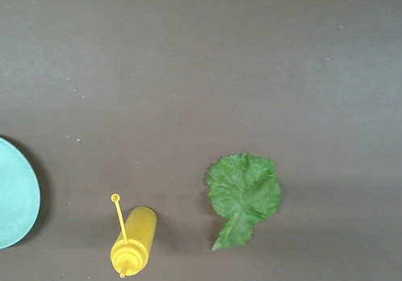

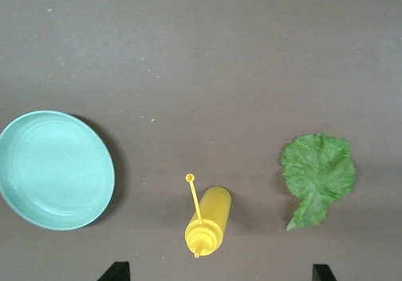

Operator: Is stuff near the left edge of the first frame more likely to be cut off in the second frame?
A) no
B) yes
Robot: A)
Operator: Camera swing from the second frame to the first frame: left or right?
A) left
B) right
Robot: B)
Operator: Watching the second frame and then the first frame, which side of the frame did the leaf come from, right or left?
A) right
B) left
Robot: A)
